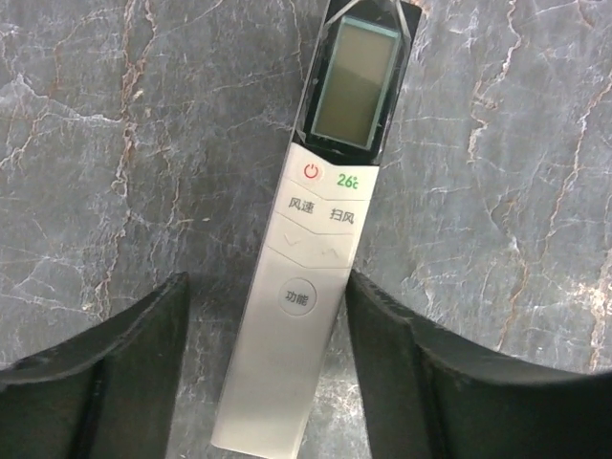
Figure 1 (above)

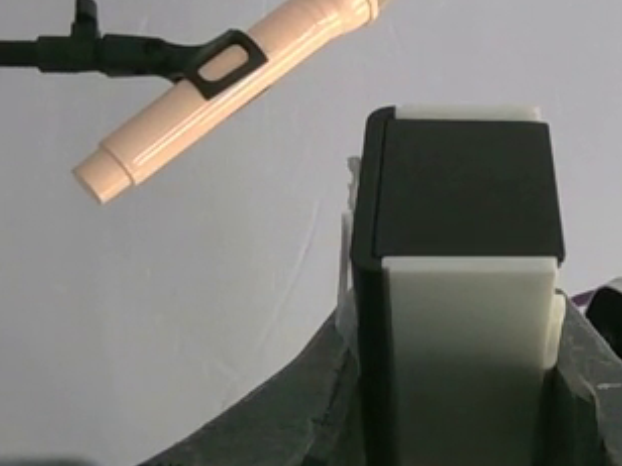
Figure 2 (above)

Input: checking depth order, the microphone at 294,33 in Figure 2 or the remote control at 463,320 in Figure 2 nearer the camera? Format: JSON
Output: {"value": "remote control"}
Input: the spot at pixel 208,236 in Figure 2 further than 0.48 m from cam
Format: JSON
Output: {"value": true}
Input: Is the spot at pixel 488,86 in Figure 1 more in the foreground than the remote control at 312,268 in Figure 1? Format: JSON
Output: {"value": false}
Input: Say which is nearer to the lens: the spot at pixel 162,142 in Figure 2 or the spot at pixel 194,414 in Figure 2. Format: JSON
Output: {"value": "spot at pixel 162,142 in Figure 2"}
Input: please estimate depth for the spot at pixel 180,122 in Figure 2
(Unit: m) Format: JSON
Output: {"value_m": 0.515}
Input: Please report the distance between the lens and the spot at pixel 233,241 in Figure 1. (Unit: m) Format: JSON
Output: {"value_m": 0.151}
